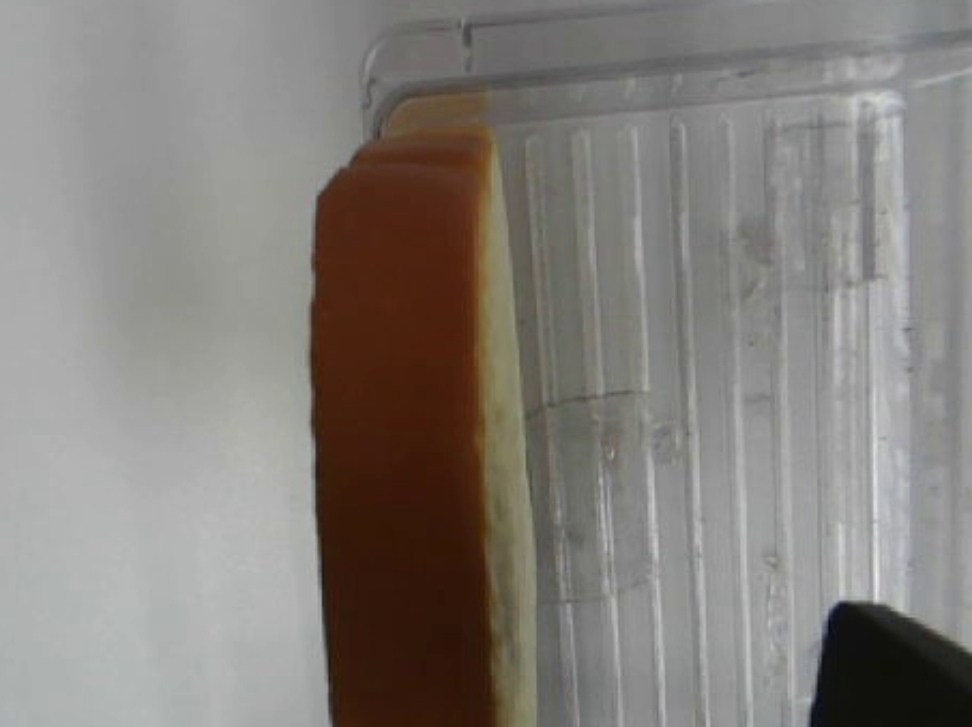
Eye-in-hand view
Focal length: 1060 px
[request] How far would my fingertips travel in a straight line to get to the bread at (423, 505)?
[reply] approx. 2 cm
